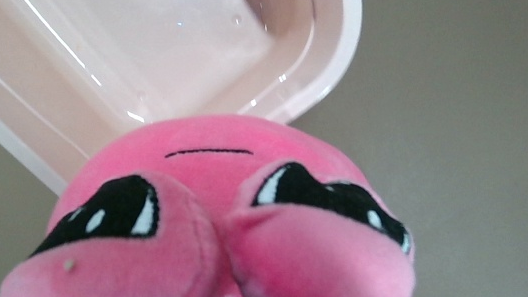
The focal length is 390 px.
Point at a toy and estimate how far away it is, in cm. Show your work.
Pixel: (209, 220)
Endpoints: (35, 251), (410, 238)
Apparent span = sqrt((410 - 35)**2 + (251 - 238)**2) = 375 px
True span ~ 13.0 cm
Depth = focal length * true span / apparent span = 390 * 13.0 / 375 = 13.5 cm
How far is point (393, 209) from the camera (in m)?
0.467
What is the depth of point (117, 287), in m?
0.114
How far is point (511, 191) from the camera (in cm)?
47.7
